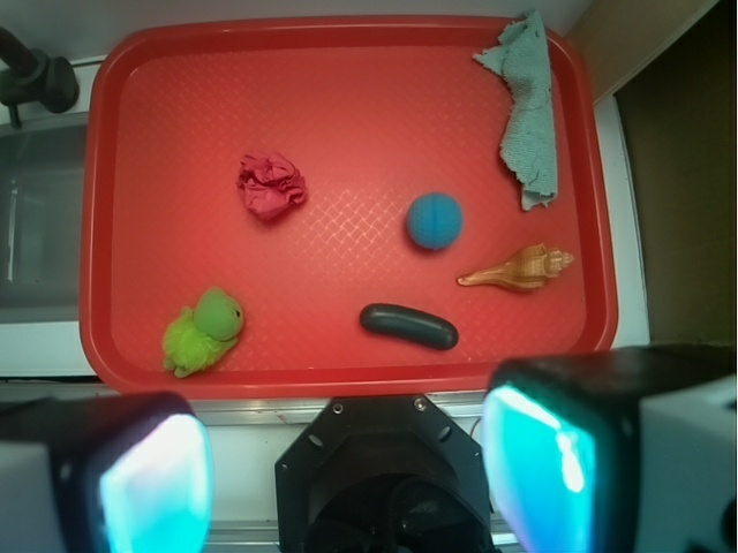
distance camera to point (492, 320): 297 mm
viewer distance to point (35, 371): 286 mm
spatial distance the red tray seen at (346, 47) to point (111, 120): 205 mm
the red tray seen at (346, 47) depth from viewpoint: 314 mm
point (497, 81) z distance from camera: 315 mm
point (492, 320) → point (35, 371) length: 368 mm
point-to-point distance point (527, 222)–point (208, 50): 302 mm
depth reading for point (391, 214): 302 mm
